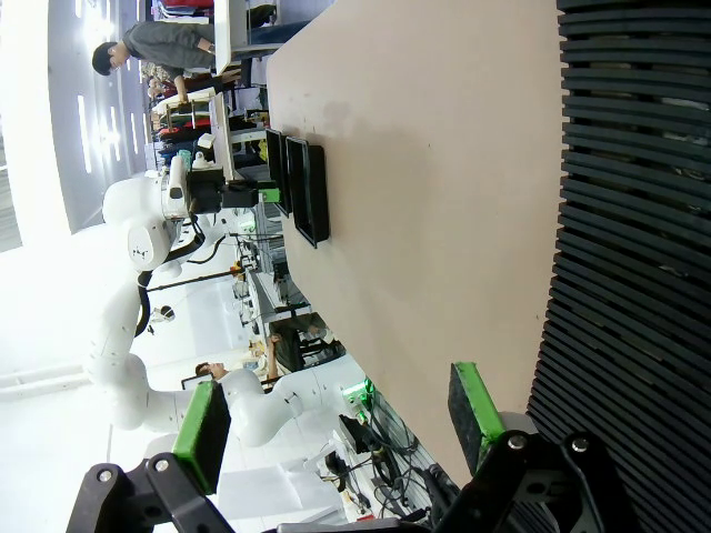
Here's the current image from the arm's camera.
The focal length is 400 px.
the spot at (271, 481) camera depth ... 120.4 centimeters
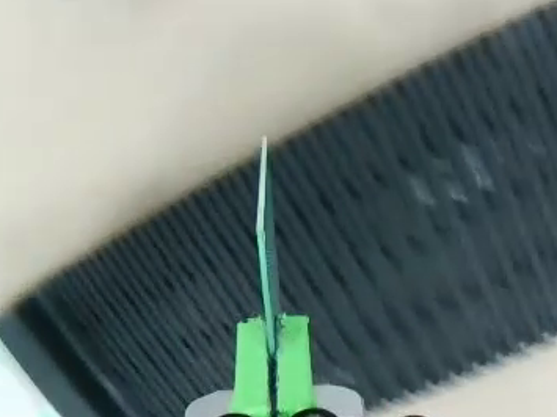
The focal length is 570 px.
the spot at (38, 319) camera depth ... 35.2 centimeters
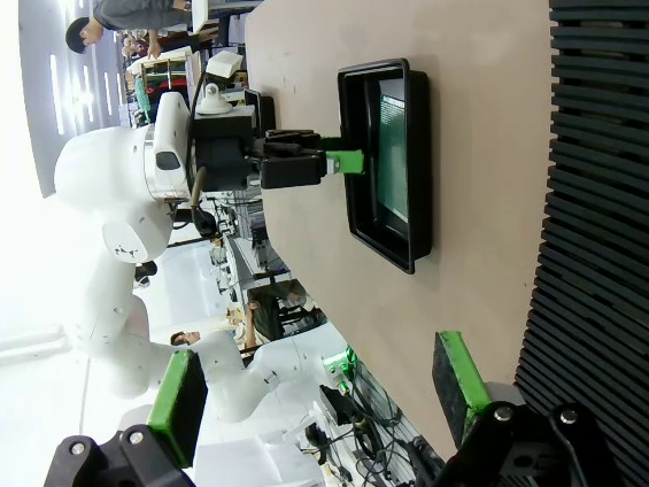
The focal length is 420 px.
the spot at (508, 324) camera depth ... 30.1 centimeters
